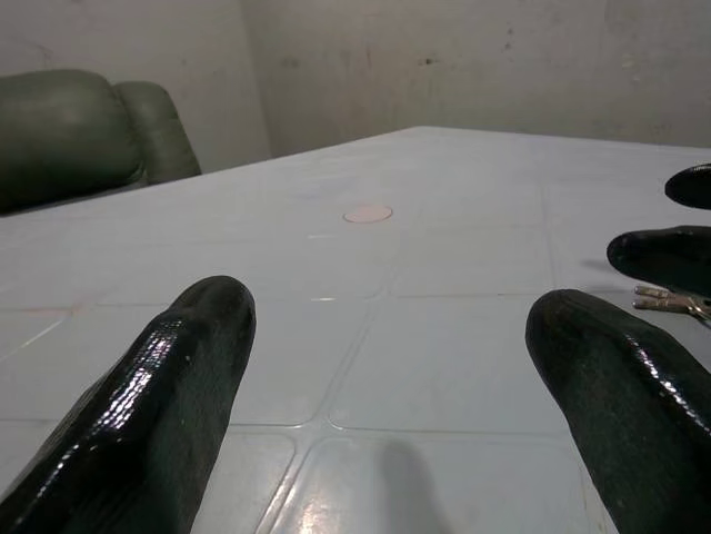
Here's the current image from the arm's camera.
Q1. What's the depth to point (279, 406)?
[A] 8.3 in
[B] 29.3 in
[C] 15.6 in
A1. A

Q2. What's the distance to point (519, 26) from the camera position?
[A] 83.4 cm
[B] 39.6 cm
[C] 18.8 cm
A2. A

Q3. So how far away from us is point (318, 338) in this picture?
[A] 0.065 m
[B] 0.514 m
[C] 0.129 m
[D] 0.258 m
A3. D

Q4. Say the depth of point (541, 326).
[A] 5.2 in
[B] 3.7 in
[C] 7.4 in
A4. B

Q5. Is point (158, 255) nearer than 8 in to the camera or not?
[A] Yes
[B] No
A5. B

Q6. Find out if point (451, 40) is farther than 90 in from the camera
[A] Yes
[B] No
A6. B

